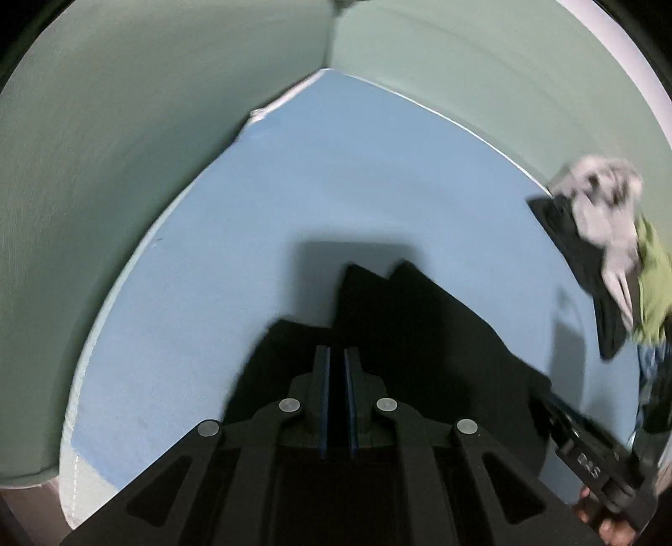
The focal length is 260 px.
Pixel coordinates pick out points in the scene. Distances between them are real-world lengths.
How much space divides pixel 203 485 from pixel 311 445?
3.5 centimetres

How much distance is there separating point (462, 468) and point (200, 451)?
0.244ft

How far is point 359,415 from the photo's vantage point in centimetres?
7.5

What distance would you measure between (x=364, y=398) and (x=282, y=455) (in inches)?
1.37

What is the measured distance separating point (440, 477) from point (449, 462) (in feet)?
0.06

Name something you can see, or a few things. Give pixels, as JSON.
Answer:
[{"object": "green wall", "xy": [125, 126]}]

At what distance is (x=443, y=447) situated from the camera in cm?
6.3

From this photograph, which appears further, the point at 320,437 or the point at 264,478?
the point at 320,437

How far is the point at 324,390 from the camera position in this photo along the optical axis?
8.8 cm

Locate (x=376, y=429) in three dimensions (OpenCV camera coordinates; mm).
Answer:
(14, 47, 73)

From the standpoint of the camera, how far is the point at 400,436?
0.06 m

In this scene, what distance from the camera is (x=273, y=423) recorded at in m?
0.07

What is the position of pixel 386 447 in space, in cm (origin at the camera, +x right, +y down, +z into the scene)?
(1.6, 4.9, 6.4)

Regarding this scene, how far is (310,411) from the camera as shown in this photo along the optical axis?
3.04 inches

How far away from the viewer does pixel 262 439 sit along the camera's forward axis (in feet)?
0.21

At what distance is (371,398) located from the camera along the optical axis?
0.285 feet
